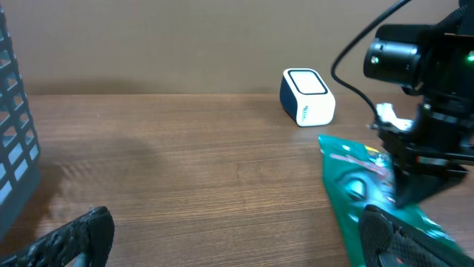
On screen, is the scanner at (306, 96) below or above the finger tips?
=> Above
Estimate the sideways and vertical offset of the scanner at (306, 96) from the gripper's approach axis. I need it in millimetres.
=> Right 137 mm; down 72 mm
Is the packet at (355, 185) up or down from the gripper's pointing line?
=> Down
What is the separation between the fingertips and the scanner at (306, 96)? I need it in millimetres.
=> 423 mm
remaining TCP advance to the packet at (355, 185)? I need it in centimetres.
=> 21.3 cm
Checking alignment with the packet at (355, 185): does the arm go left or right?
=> Right
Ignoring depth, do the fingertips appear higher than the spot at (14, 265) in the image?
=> Yes
